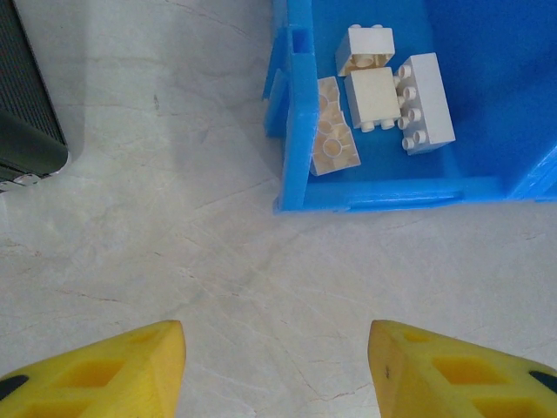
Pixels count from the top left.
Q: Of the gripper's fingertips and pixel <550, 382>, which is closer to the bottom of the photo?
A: Pixel <550, 382> is nearer the bottom of the photo than the gripper's fingertips.
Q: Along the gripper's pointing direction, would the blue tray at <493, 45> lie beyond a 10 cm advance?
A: yes
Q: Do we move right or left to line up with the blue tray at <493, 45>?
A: Right, as far as I can tell.
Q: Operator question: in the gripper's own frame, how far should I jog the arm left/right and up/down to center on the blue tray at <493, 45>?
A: The gripper should go 14.6 cm to the right and 7.2 cm up.
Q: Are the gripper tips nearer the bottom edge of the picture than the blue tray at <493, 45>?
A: Yes.
